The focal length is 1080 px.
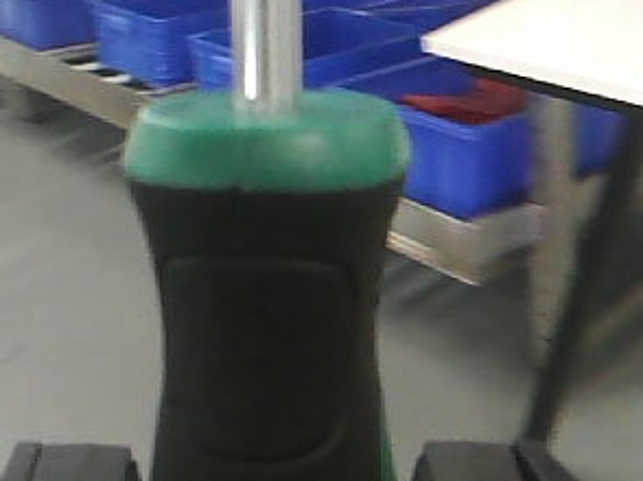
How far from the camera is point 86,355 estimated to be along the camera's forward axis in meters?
2.069

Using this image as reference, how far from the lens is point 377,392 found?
0.103 m

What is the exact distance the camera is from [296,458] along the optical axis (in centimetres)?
9.8

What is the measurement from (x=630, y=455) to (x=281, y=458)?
5.427 ft

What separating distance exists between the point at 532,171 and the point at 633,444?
444 mm

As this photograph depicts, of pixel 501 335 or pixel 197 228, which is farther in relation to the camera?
pixel 501 335

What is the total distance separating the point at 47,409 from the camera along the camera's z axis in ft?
6.324

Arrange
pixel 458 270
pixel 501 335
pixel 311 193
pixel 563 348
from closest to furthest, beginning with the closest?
pixel 311 193 → pixel 563 348 → pixel 458 270 → pixel 501 335

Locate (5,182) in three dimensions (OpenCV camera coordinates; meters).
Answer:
(-0.822, -0.151, 2.787)

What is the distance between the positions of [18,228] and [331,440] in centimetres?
256.6

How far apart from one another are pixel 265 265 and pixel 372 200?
1.1 centimetres

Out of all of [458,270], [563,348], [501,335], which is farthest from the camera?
[501,335]

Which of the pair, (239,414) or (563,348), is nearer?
(239,414)

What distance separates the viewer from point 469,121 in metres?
1.878

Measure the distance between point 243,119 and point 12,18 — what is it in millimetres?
2699

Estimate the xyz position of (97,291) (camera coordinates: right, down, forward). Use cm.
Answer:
(-47.3, 10.9, 226.5)

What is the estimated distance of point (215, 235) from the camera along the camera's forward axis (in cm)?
9.6

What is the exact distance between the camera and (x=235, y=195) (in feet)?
0.311

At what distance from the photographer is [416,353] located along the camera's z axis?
1940mm

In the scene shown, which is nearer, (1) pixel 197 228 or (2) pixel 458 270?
(1) pixel 197 228

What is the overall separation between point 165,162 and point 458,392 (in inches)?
69.77

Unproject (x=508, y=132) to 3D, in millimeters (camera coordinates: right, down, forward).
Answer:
(279, -162, 1628)

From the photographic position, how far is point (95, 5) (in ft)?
8.021
